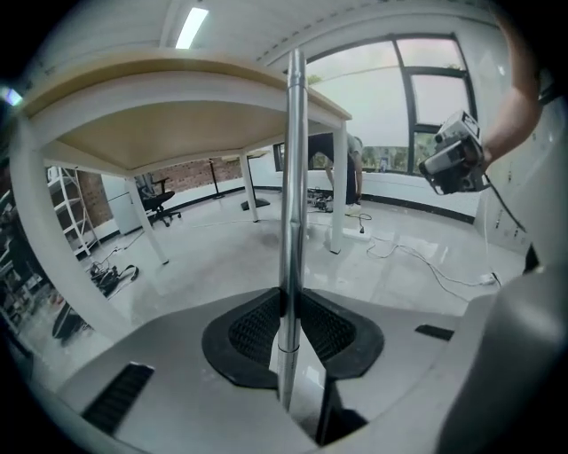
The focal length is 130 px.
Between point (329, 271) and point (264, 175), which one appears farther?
point (264, 175)

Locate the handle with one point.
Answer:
(293,178)

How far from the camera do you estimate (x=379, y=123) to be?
130.5cm

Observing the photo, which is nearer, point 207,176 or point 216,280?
point 216,280

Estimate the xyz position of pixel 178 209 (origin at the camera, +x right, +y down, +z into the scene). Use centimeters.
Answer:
(-205.1, -35.5, 216.9)

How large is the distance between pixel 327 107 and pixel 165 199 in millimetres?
2015

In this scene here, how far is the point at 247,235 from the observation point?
1.003 m

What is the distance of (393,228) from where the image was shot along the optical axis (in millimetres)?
899

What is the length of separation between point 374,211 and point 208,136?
1476 millimetres

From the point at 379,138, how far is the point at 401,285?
188.8 cm

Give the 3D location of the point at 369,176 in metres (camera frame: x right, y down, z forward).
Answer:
(1.042, -0.656, 1.470)

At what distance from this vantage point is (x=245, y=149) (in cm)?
91.7

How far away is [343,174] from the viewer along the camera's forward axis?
0.530 m

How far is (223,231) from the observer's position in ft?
3.599

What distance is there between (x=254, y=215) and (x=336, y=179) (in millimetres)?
828

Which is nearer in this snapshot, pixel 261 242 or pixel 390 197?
pixel 261 242

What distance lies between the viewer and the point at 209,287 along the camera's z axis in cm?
55.6

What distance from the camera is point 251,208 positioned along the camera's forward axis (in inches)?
46.22
